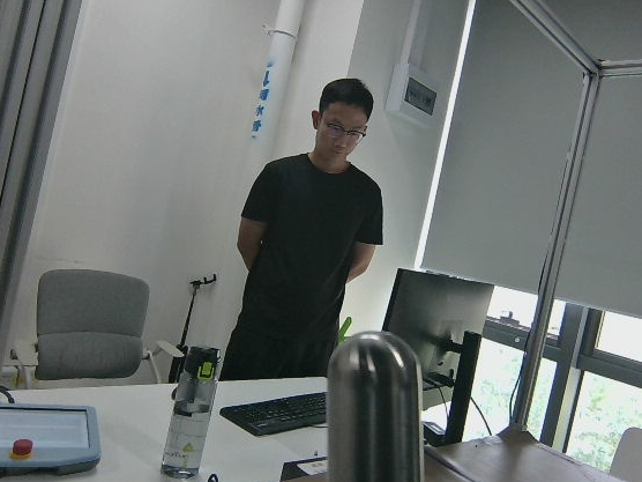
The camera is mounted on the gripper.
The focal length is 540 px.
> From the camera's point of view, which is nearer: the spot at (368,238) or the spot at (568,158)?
the spot at (568,158)
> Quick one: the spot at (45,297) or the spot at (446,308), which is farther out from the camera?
the spot at (45,297)
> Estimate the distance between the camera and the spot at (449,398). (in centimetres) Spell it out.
one hundred thirty-four centimetres
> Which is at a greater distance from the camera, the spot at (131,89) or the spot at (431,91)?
the spot at (431,91)
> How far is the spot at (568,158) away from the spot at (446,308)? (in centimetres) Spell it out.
forty-eight centimetres
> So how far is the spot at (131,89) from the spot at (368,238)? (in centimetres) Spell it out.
one hundred thirty-seven centimetres
